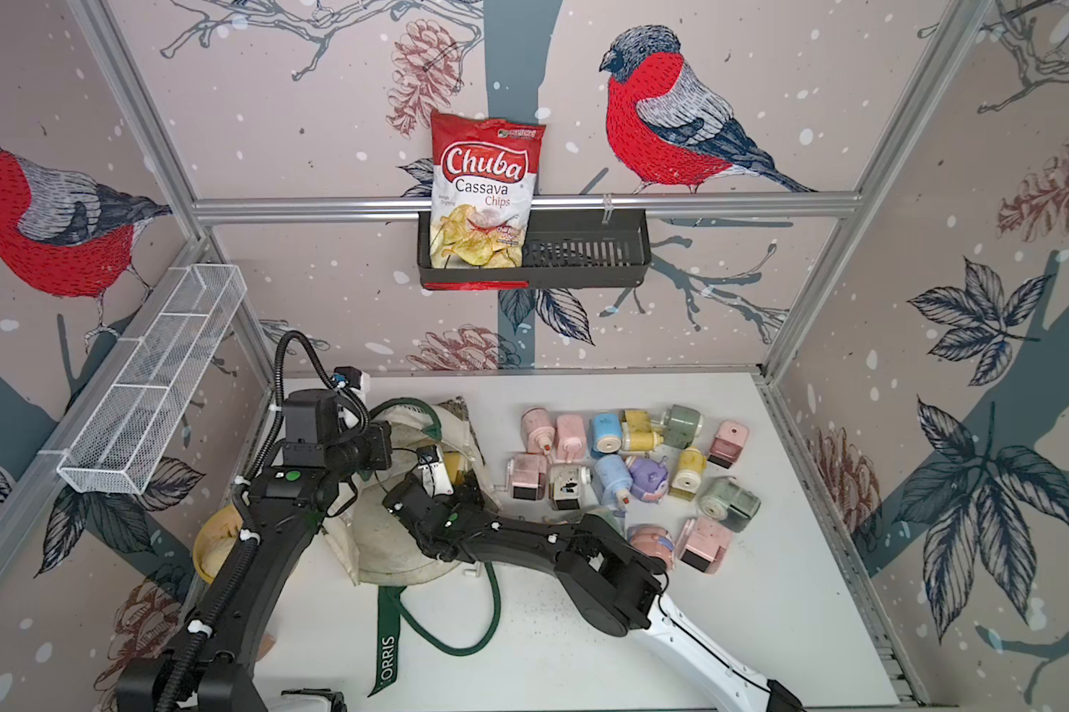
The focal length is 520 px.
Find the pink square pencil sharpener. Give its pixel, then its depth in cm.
(727, 441), 103.2 cm
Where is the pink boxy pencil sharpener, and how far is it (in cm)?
(706, 544), 89.8 cm
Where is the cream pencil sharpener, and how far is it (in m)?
(570, 484), 0.977 m
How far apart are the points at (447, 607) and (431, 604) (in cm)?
2.8
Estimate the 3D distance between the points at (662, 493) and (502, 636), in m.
0.391
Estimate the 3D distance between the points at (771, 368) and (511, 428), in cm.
64.3
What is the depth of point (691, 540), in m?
0.900
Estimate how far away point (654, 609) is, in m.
0.636
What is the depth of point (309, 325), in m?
1.177
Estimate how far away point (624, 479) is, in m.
0.951
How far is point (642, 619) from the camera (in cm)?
63.2
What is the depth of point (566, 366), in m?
1.273
